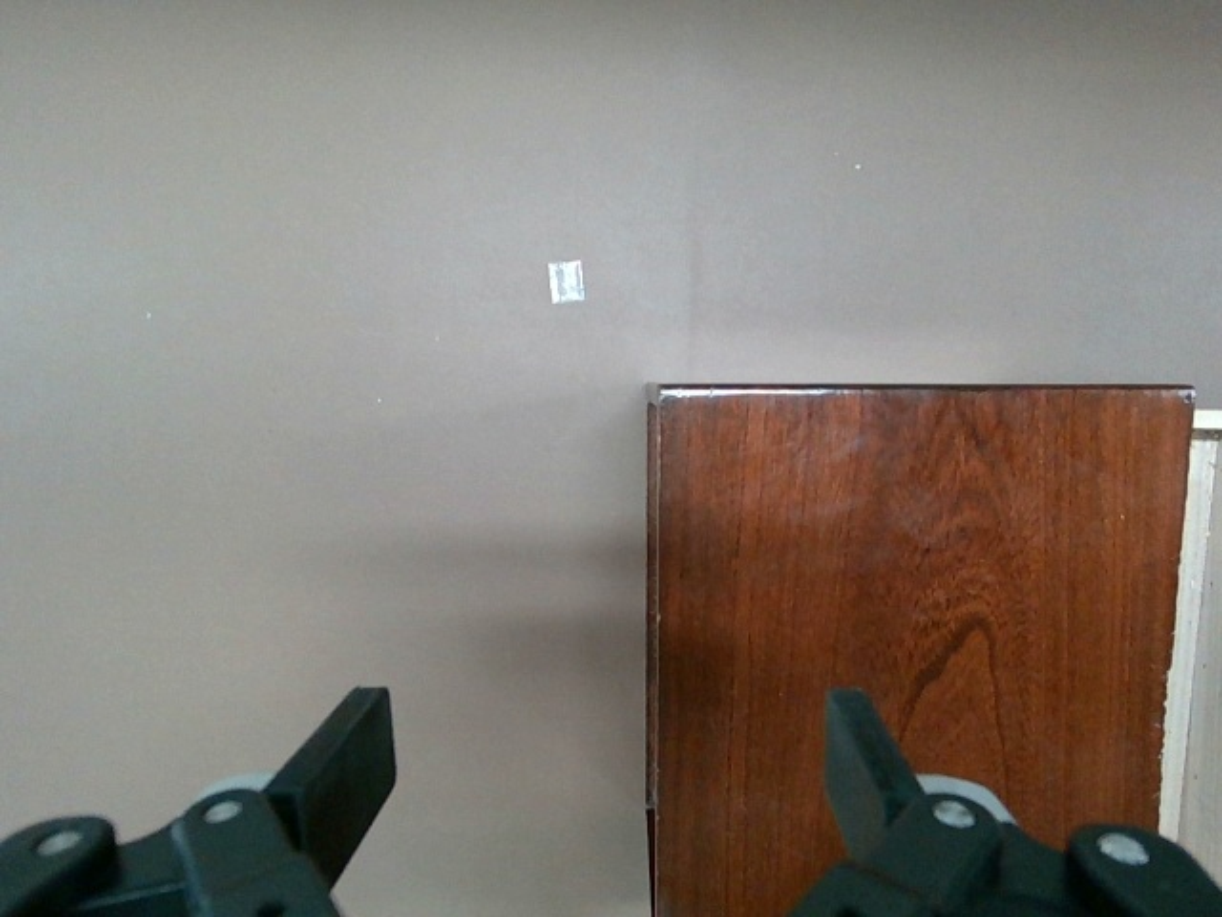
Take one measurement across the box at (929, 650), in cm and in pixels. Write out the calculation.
Real size ≈ 25.8 cm
Endpoints: (648, 650), (1171, 650)
Size in the image = 1171 - 648 = 523 px
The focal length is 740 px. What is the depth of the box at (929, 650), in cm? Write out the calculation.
Depth = focal length × real size / size in the image = 740 × 25.8 / 523 = 36.5 cm
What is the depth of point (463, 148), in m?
0.533
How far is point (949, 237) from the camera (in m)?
0.540
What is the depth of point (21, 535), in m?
0.572
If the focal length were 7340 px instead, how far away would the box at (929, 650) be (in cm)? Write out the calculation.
Depth = focal length × real size / size in the image = 7340 × 25.8 / 523 = 362.1 cm
